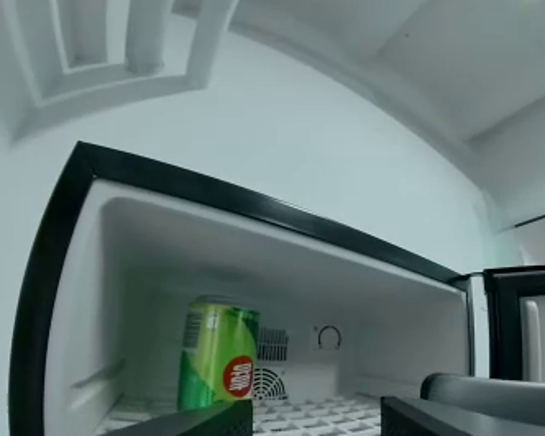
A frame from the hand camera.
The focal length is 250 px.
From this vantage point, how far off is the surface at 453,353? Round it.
22 cm
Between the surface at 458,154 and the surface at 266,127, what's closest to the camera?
the surface at 266,127
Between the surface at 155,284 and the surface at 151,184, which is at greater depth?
the surface at 155,284
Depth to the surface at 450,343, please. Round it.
22 cm
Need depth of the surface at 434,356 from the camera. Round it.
24 cm
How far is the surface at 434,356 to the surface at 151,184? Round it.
35 cm
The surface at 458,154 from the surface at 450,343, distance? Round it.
247 cm
